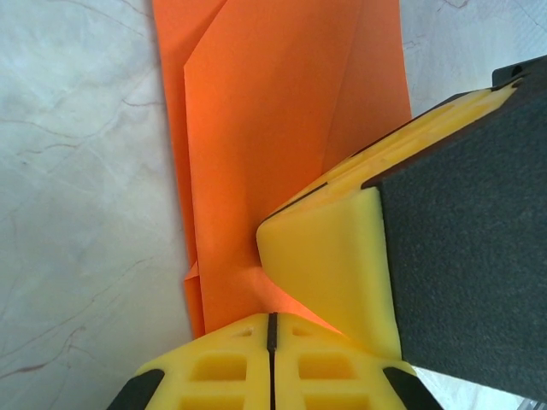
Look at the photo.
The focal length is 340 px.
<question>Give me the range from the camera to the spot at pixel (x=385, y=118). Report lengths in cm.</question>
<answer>11.9 centimeters</answer>
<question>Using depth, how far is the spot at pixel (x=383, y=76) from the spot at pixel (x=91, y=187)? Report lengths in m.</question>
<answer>0.100 meters</answer>
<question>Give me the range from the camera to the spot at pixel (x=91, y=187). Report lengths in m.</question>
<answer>0.068 meters</answer>
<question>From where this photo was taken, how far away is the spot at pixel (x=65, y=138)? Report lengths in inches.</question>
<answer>2.5 inches</answer>
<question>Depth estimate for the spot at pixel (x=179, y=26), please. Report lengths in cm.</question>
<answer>7.6 centimeters</answer>
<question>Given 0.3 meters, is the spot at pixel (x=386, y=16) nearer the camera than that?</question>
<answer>yes</answer>
